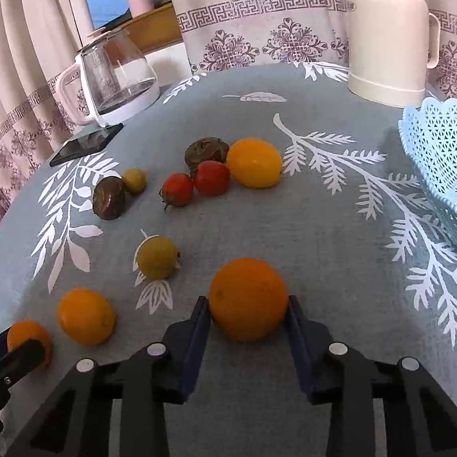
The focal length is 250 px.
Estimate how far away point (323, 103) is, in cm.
26.9
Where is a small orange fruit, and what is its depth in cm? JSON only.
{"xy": [86, 315], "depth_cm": 11.7}
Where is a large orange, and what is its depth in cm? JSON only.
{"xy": [248, 294], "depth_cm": 10.2}
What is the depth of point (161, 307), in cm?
14.1
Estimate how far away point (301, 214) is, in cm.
16.5
